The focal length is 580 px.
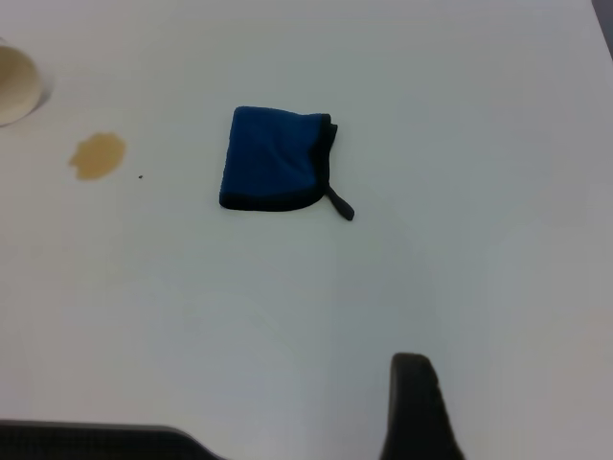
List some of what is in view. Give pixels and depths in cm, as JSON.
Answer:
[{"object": "rag", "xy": [273, 158], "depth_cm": 58.5}, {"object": "stain", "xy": [97, 154], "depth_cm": 60.4}]

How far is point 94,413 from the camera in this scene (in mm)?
463

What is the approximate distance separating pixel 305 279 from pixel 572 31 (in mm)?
463

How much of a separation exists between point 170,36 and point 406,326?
1.467ft

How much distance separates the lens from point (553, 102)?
0.64 metres

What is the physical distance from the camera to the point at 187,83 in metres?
0.66

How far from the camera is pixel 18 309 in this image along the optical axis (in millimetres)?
512

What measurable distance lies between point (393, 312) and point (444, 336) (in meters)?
0.05

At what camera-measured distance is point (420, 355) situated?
1.598 ft

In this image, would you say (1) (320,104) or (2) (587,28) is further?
(2) (587,28)

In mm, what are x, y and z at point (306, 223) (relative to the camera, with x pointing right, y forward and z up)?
(5, 557, 11)

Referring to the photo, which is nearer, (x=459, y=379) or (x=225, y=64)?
(x=459, y=379)

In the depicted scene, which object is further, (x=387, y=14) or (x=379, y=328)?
(x=387, y=14)

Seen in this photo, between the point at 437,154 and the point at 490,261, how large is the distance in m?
0.13

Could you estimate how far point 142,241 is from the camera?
1.798 feet

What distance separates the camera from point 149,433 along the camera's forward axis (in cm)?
45.5

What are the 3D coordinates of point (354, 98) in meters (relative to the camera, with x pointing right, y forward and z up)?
(0.059, 0.646, 0.151)

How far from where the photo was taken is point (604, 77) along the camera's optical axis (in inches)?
26.00
